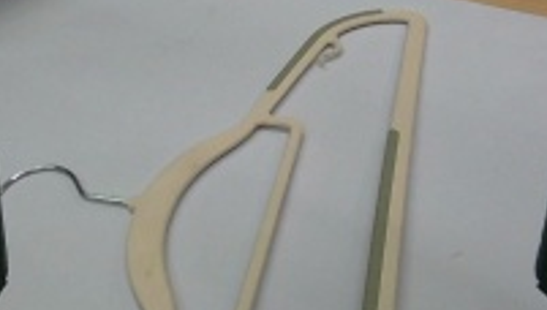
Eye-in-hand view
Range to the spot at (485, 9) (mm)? 417 mm
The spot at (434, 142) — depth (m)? 0.320 m
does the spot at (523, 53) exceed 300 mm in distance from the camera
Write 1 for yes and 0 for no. 1
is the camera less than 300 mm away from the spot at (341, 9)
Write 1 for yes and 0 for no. 0
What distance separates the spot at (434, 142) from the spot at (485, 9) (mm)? 148 mm
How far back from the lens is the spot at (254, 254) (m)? 0.268 m
